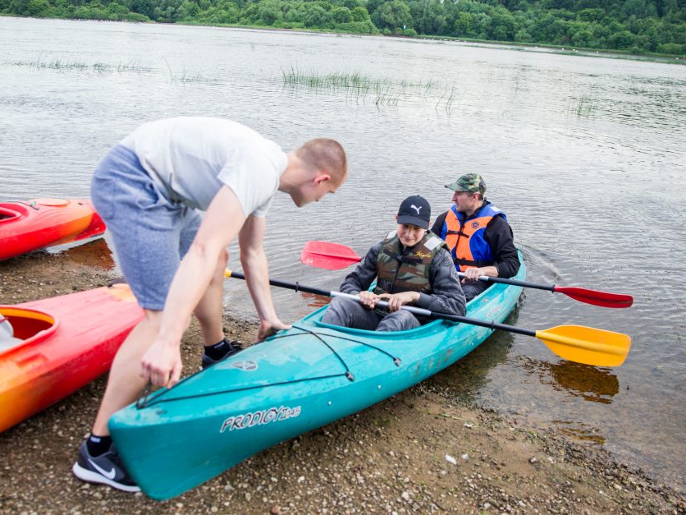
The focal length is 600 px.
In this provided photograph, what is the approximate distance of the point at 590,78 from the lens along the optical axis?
3305cm

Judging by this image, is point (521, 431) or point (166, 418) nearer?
point (166, 418)

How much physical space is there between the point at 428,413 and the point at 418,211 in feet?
4.93

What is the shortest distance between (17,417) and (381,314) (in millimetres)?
2588

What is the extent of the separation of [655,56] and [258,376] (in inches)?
2737

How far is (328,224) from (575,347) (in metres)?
4.59

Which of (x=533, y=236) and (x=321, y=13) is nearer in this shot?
(x=533, y=236)

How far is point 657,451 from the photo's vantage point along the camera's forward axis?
14.7 ft

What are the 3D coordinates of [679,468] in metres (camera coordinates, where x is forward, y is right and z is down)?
(4.28, 2.39, 1.49)

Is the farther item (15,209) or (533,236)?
(533,236)

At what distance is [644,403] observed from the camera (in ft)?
16.9

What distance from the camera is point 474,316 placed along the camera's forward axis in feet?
17.4

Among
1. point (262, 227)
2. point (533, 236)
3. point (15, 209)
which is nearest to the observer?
point (262, 227)

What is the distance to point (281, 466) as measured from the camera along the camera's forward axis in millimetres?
3396

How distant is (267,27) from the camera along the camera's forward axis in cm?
7033

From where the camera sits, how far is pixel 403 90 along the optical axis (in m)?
23.6

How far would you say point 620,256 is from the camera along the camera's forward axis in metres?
8.49

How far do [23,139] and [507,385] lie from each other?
11.0 meters

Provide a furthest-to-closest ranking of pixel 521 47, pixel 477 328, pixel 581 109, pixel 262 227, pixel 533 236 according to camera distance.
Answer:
1. pixel 521 47
2. pixel 581 109
3. pixel 533 236
4. pixel 477 328
5. pixel 262 227

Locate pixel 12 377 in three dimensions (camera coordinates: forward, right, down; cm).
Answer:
(331, -184, 67)

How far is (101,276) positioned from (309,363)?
3727mm

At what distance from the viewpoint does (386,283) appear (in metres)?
4.91

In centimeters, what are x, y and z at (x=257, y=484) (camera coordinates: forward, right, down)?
(322, -46, 122)
